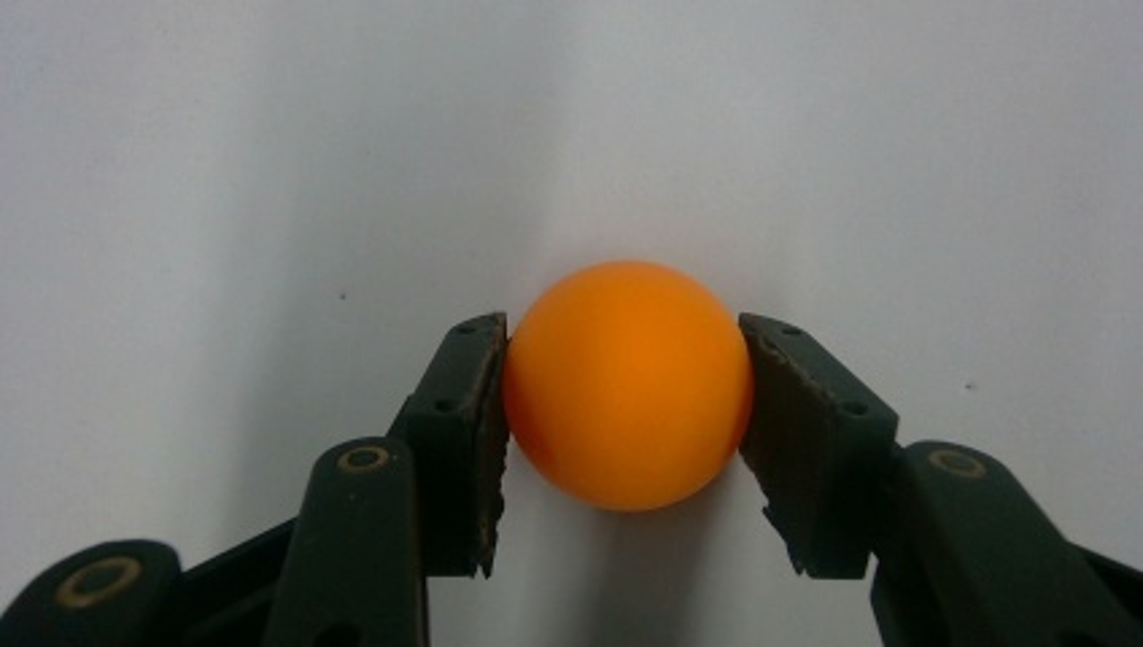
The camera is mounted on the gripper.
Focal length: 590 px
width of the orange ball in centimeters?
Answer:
3.5 centimetres
